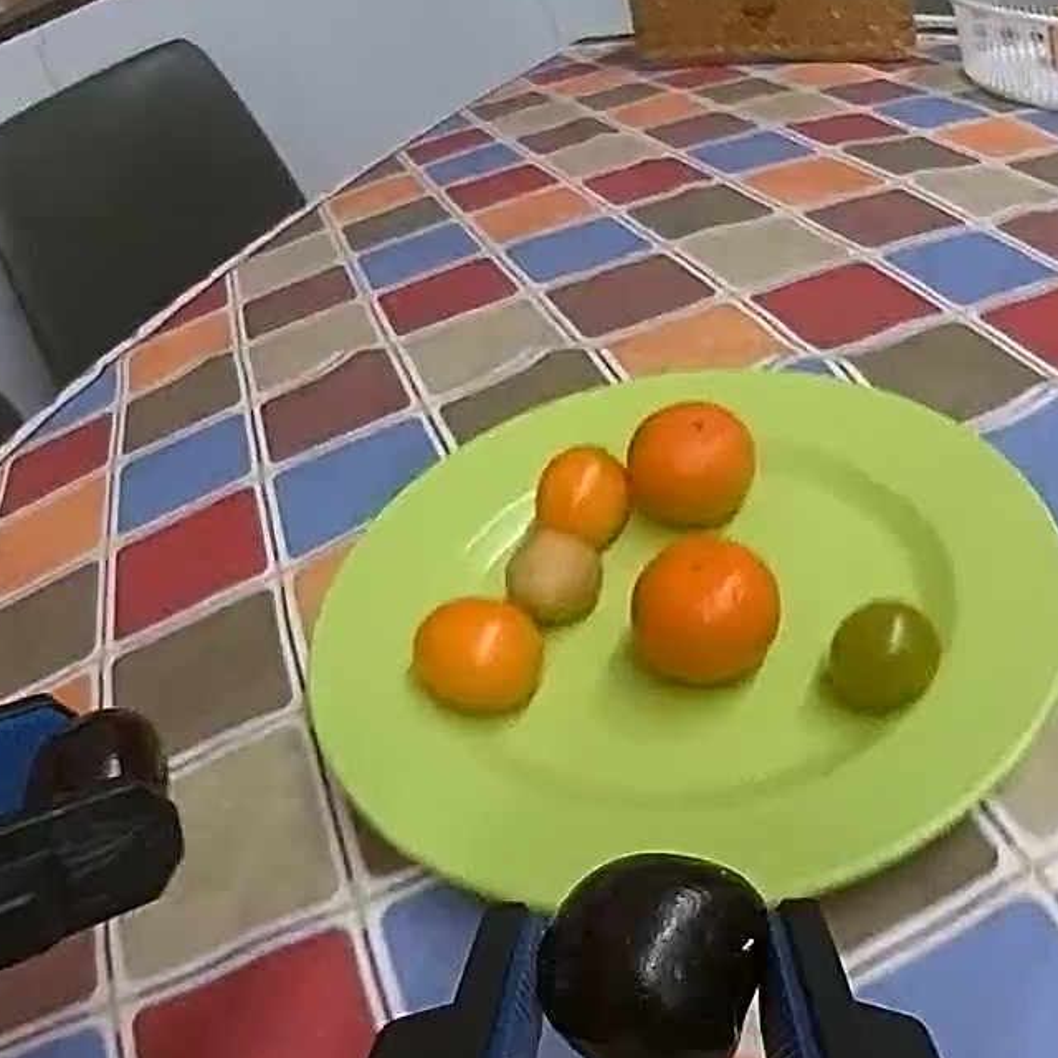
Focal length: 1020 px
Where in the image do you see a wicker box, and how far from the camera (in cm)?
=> (772, 2), 75.3cm
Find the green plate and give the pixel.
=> (984, 576)
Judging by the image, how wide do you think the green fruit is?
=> 2.8cm
